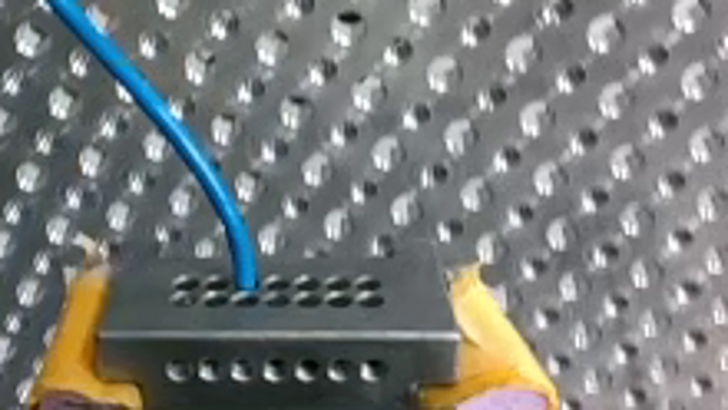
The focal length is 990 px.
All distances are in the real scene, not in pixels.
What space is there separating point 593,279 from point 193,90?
129 mm

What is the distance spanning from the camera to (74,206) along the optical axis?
284 mm

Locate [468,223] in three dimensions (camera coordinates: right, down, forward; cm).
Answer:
(2.9, 0.5, 28.8)

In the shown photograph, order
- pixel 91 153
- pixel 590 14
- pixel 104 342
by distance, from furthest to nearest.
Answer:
pixel 91 153
pixel 590 14
pixel 104 342

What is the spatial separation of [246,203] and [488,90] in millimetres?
75

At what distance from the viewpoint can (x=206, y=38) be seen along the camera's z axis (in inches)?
9.93

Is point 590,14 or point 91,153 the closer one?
point 590,14

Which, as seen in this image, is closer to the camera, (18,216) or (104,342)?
(104,342)

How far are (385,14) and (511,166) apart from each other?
0.058 meters

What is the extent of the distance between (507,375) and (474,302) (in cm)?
1.2

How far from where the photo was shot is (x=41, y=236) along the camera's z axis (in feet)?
0.952

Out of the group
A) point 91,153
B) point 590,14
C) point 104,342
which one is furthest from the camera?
point 91,153

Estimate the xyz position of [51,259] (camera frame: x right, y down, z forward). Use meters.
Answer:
(-0.096, 0.017, 0.299)

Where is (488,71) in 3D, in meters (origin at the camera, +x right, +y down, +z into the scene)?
(0.032, -0.035, 0.259)

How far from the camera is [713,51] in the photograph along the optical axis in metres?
0.257

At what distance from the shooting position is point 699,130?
27.1cm

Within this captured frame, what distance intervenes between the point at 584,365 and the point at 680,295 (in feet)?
0.122

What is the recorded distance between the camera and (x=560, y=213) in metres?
0.287

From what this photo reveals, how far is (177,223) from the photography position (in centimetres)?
28.8

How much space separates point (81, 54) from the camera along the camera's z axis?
25.6 cm

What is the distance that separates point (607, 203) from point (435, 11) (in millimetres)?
77

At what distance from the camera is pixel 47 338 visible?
31.5cm

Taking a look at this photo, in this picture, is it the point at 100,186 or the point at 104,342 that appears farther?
the point at 100,186
